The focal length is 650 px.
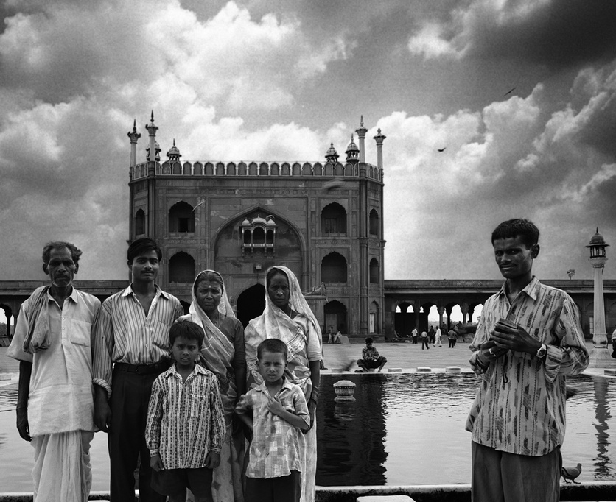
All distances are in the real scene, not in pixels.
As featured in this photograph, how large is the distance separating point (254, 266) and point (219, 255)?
6.20 ft

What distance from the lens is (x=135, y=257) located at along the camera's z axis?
326cm

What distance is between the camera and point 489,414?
7.98 ft

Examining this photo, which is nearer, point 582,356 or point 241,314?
point 582,356

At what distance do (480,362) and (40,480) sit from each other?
2.09m

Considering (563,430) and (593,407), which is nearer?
(563,430)

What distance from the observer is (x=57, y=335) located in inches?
123

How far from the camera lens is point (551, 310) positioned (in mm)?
2439

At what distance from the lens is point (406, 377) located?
532 inches

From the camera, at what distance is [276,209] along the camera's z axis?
33.3 m

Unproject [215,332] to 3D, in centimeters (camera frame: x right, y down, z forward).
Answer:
(-46, 40, 318)

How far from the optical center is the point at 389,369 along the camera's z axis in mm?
15076

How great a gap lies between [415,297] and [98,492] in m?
33.4

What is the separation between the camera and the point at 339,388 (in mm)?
9475

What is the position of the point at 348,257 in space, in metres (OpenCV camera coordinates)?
(2.04, 0.36, 33.52)

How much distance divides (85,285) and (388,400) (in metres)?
26.8

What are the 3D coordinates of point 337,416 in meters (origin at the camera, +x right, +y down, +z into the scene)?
(0.37, 2.06, 8.02)

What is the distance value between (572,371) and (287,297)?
1417mm

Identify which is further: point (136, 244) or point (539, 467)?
point (136, 244)

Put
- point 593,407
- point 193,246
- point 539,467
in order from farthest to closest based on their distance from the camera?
point 193,246
point 593,407
point 539,467

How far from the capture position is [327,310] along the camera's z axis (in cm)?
3332

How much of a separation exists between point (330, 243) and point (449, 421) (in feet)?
85.5

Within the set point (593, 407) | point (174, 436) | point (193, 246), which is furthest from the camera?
point (193, 246)
